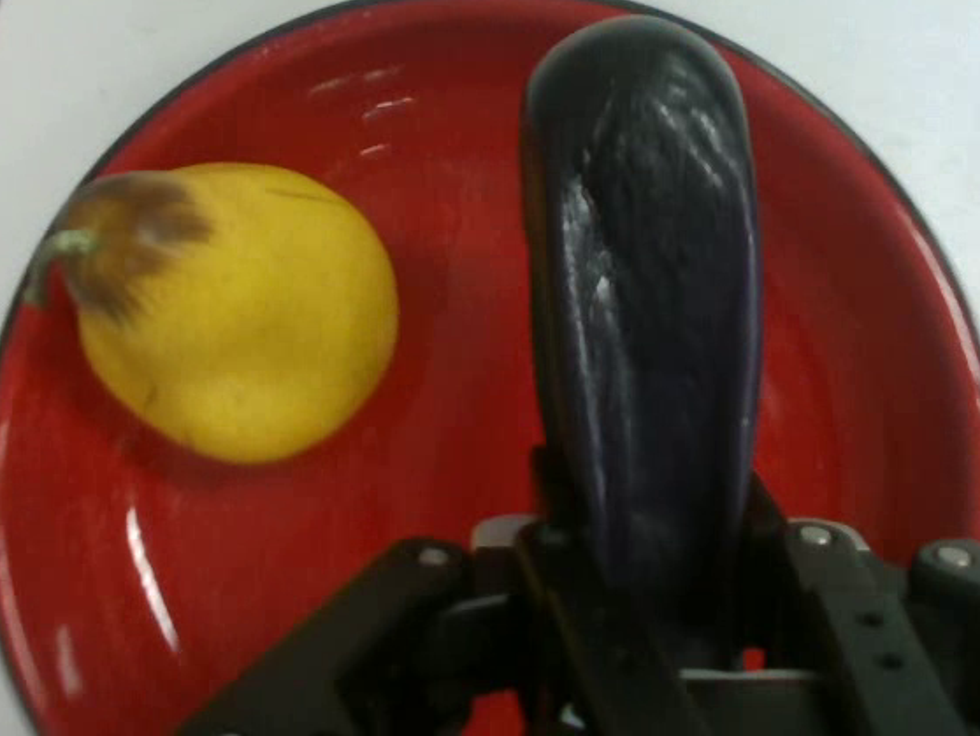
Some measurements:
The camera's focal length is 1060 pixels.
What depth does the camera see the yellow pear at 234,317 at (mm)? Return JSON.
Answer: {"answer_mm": 227}
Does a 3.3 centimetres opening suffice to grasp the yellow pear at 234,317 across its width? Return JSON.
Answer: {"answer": false}
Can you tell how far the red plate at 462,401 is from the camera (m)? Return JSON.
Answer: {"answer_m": 0.29}
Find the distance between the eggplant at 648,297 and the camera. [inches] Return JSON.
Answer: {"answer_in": 6}
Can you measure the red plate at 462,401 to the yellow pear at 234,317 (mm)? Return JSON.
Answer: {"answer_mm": 81}
